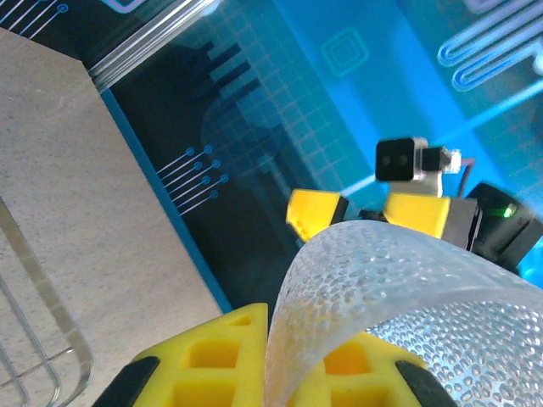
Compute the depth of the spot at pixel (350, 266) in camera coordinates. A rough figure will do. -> Approximately 3 inches.
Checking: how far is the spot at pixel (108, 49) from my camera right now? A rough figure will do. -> Approximately 28 inches.
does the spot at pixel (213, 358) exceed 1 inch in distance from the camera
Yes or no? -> Yes.
